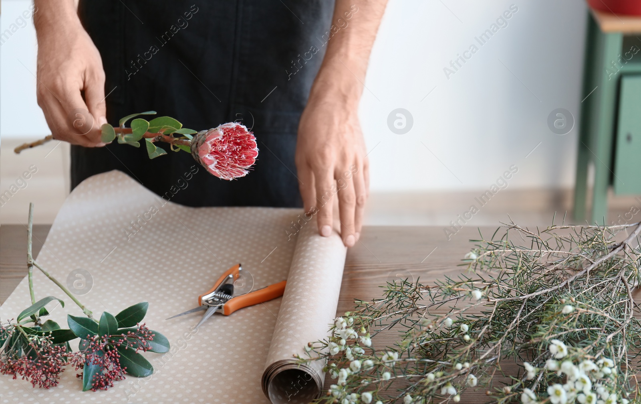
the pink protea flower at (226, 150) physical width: 74 millimeters
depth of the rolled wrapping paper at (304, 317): 1120 millimeters
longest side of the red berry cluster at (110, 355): 110 millimeters
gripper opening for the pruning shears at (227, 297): 61 millimeters
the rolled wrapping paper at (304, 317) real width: 76 millimeters
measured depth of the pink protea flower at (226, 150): 1076 millimeters
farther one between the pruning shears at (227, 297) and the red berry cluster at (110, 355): the pruning shears
